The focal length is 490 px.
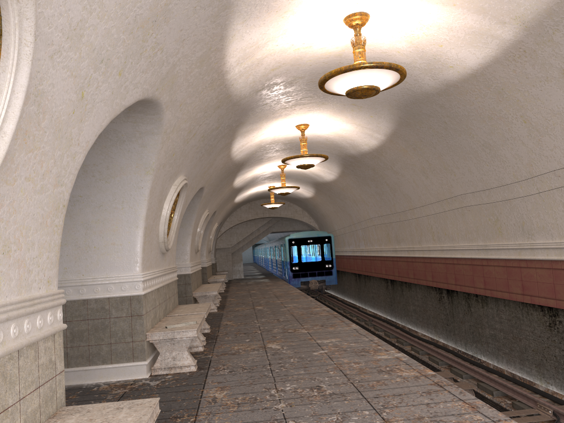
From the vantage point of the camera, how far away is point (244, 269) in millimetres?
41218

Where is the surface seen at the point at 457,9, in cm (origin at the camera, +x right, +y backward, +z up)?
(192, -532, 220)

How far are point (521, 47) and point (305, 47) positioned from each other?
8.30 ft

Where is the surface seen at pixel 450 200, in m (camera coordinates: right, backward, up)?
(3.34, -9.67, 0.22)

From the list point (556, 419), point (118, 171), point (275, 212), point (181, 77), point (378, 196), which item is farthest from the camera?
point (275, 212)

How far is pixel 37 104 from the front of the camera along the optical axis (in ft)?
8.26

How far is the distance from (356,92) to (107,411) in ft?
13.4

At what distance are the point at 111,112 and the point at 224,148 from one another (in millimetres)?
5801

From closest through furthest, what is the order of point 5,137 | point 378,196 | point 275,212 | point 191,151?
1. point 5,137
2. point 191,151
3. point 378,196
4. point 275,212

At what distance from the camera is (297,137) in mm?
11629

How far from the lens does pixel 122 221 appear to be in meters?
5.85

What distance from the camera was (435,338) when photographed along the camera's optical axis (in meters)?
11.6

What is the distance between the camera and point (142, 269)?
19.5 ft

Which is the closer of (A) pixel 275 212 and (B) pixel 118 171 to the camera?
(B) pixel 118 171

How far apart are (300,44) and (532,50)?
8.71 feet

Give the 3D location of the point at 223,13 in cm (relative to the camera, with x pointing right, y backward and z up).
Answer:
(-51, -431, 175)

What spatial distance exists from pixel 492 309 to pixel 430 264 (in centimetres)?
257

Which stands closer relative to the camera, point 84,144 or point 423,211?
point 84,144

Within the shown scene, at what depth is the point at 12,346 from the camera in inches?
96.2

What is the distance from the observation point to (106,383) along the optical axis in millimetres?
5618

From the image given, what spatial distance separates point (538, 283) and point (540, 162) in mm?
1884

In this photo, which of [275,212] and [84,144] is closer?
[84,144]

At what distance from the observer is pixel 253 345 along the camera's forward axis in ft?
24.0
